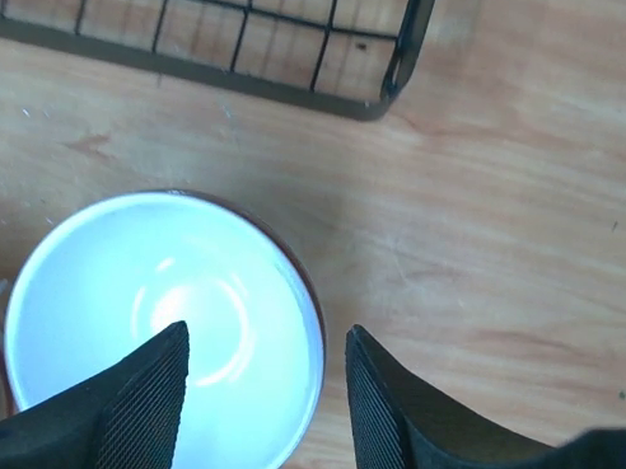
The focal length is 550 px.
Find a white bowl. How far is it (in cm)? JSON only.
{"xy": [135, 304], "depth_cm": 22.8}
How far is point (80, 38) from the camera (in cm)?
26.3
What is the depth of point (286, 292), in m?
0.200
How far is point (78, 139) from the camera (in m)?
0.269
